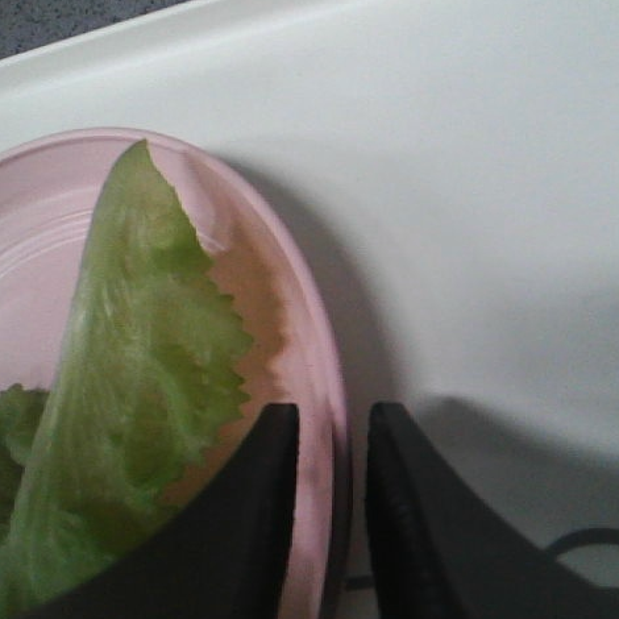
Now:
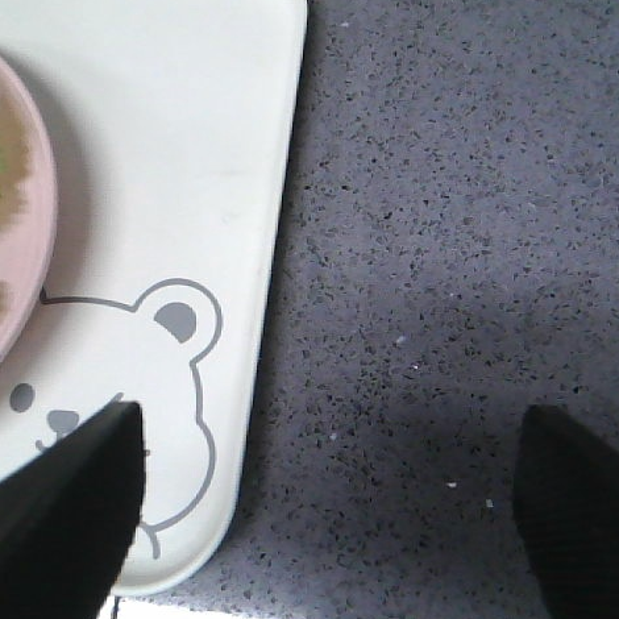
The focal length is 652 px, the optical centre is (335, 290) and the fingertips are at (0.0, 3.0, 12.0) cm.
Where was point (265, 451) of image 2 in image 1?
out of view
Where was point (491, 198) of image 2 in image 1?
out of view
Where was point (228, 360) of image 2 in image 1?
out of view
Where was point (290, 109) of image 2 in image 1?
out of view
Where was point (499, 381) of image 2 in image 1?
out of view
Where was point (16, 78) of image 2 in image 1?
[253, 193]
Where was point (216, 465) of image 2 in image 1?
out of view
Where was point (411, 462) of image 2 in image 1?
out of view
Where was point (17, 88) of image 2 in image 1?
[254, 208]
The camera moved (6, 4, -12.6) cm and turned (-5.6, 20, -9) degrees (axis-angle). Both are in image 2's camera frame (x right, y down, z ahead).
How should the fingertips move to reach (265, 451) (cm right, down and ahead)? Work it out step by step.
Match in image 1: out of view, so can't triangulate
Estimated depth ~ 24.3 cm
Right of the camera = (x - centre x) * depth / focal length = (265 - 335) * 24.3 / 652 = -2.6 cm
Down from the camera = (y - centre y) * depth / focal length = (451 - 290) * 24.3 / 652 = 6.0 cm
From the fingertips = (right, down, depth) - fingertips = (-2.6, 6.0, 24.3) - (0.0, 3.0, 12.0) = (-2.6, 3.0, 12.3) cm
Between the fingers? no
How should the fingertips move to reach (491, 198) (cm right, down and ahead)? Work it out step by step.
Match in image 1: out of view, so can't triangulate
Estimated depth ~ 27.0 cm
Right of the camera = (x - centre x) * depth / focal length = (491 - 335) * 27.0 / 652 = 6.5 cm
Down from the camera = (y - centre y) * depth / focal length = (198 - 290) * 27.0 / 652 = -3.8 cm
From the fingertips = (right, down, depth) - fingertips = (6.5, -3.8, 27.0) - (0.0, 3.0, 12.0) = (6.5, -6.8, 15.0) cm
Between the fingers? no
